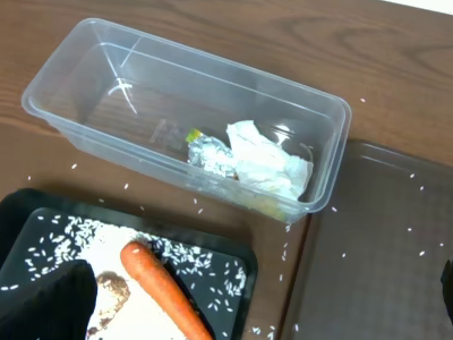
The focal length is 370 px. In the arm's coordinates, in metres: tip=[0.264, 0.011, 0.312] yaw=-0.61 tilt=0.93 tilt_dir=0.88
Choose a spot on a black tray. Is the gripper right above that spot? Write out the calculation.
Black tray: pixel (20, 223)
Where the gripper would land: (234, 319)
Offset right in the image ≈ -0.235 m
Offset up in the image ≈ 0.090 m
Image right, in the arm's axes = (cos(yaw), sin(yaw)) = (cos(-0.61), sin(-0.61)) = (0.820, -0.573)
Image up, in the arm's axes = (-sin(yaw), cos(yaw)) = (0.573, 0.820)
Move = offset right × image right + offset up × image up = -0.235 × (0.820, -0.573) + 0.090 × (0.573, 0.820) = (-0.141, 0.208) m
Target = tip + move = (0.264, 0.011) + (-0.141, 0.208) = (0.123, 0.219) m
Length of the move = √((-0.141)² + 0.208²) = 0.251 m
Lined up (within 0.02 m)? 0.251 ≥ 0.02, so no
